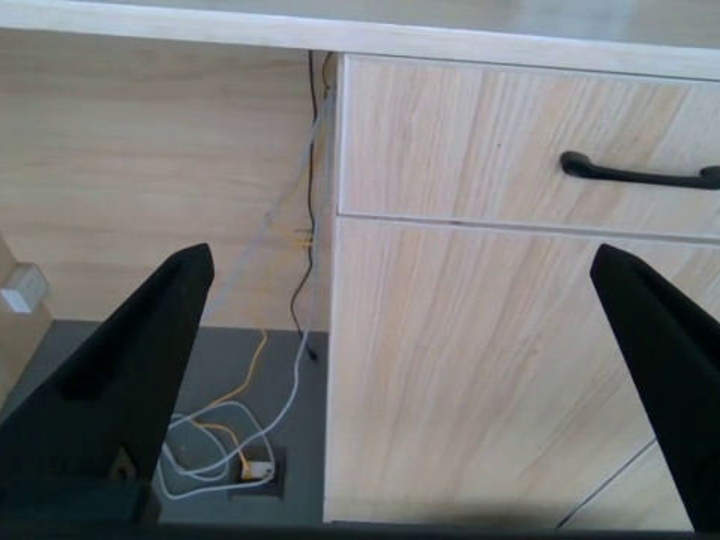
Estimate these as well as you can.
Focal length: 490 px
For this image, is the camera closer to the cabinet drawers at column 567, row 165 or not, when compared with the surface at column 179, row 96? Yes.
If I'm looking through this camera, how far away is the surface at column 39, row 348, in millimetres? Approximately 1234 mm.
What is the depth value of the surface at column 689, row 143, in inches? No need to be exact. Approximately 14 in.
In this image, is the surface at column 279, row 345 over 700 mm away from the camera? Yes.
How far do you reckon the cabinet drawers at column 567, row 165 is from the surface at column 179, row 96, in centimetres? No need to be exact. Approximately 71 cm.
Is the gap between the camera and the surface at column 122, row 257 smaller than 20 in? No.
